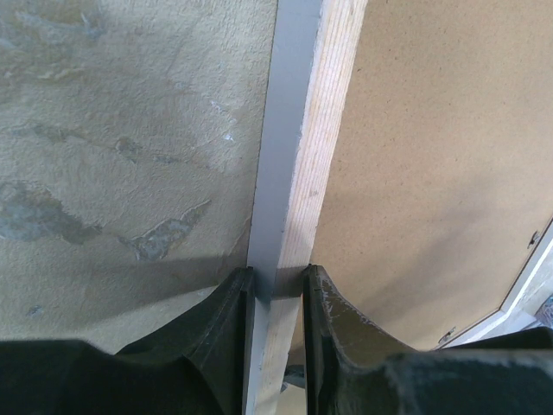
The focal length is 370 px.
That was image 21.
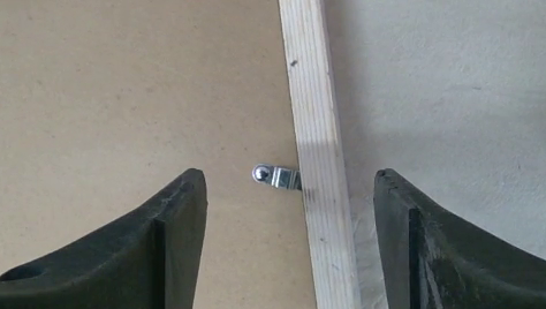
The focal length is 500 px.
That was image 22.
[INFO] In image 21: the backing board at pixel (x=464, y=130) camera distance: 17.8 cm
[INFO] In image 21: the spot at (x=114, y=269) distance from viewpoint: 12.0 cm
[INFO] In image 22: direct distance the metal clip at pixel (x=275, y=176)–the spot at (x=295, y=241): 2.8 cm
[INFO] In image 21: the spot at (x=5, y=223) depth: 9.7 cm
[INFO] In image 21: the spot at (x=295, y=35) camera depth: 10.4 cm
